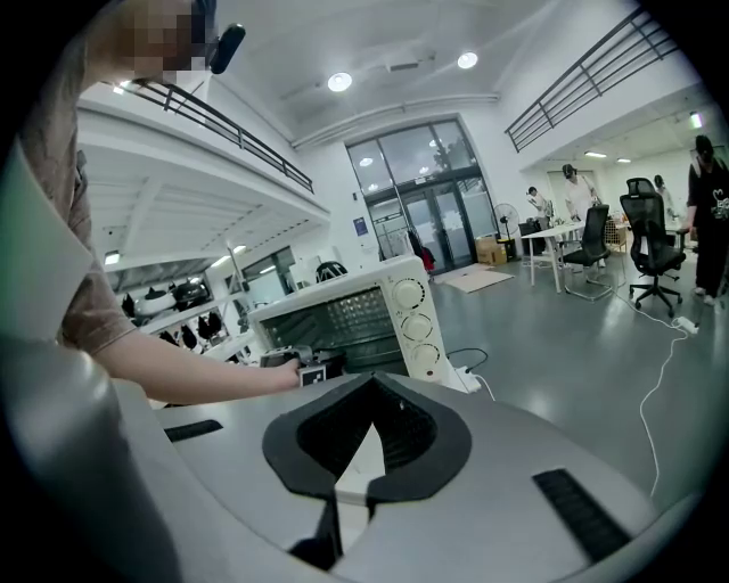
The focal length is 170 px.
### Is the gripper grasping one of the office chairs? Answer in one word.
No

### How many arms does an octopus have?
An octopus has eight arms.

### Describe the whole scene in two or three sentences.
A white toaster oven with three round knobs stands in front of the camera, and a person's arm reaches in from the left. Behind it is a large, bright room with a grey floor, tall glass doors and railings along an upper level. On the right, several people are near white tables and black office chairs.

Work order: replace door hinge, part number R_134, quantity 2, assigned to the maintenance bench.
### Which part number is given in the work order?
The part number is R_134.

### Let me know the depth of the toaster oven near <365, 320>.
approx. 0.58 metres

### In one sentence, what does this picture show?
It shows a wide-angle view from a gripper facing a white toaster oven in a spacious indoor workspace with people in the background.

